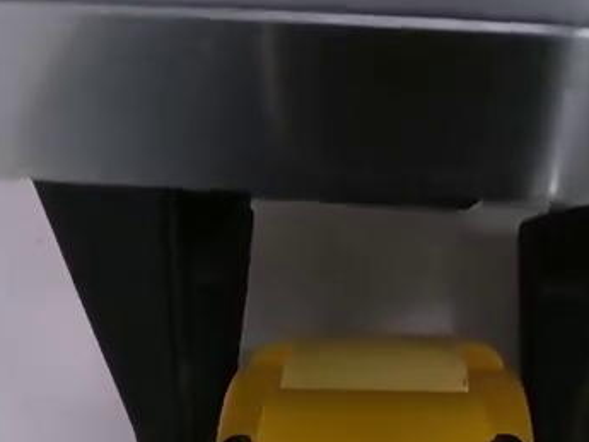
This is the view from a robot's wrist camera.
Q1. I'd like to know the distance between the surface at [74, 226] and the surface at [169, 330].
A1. about 0.8 in

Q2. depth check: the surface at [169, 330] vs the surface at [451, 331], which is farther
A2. the surface at [451, 331]

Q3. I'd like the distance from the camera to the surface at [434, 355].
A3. about 4.2 in

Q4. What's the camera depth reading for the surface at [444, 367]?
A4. about 4.1 in

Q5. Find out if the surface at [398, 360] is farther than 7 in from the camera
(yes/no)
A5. no

